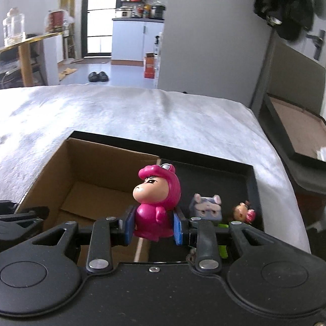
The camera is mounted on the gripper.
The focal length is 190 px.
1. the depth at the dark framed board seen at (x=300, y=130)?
55.8 cm, roughly.
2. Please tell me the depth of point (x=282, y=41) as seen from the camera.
About 91.8 cm.
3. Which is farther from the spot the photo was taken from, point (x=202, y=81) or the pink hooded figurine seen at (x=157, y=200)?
It would be point (x=202, y=81).
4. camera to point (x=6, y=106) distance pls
I'd estimate 50.2 cm.
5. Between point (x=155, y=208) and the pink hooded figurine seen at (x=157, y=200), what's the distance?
It comes to 0.5 cm.
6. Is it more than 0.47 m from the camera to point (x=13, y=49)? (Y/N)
Y
